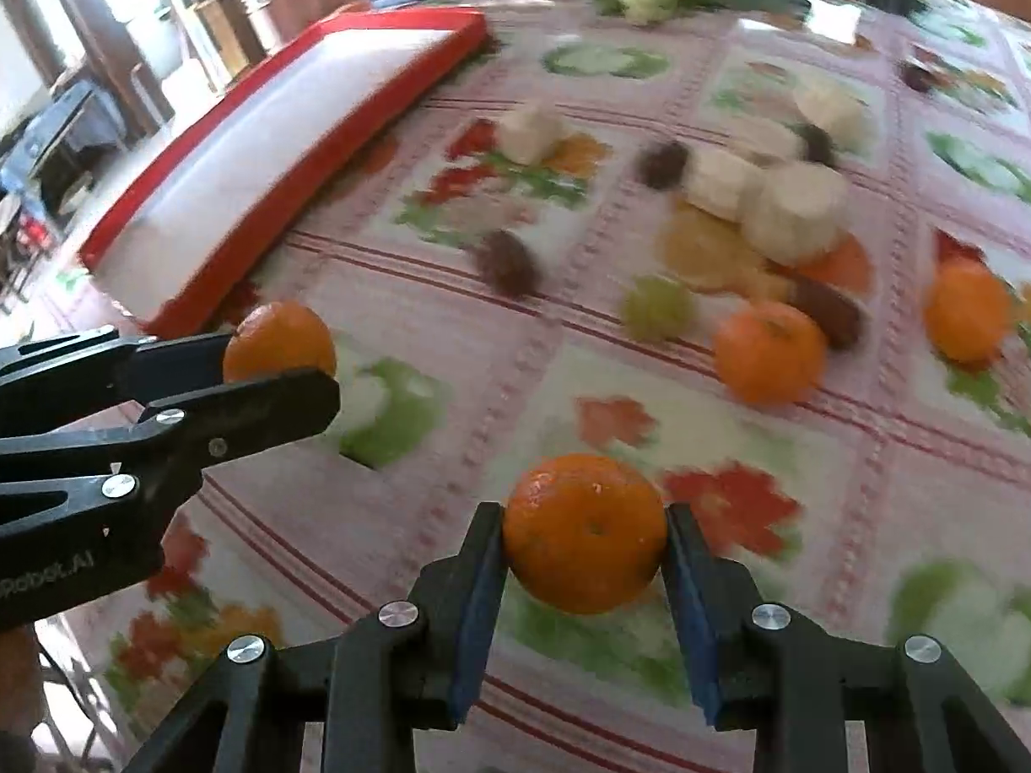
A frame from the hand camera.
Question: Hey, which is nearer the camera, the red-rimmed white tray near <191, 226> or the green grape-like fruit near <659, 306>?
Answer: The green grape-like fruit is the nearer one.

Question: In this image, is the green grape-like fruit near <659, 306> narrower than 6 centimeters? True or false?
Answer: True

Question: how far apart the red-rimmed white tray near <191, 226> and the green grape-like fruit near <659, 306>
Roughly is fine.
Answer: 30 centimeters

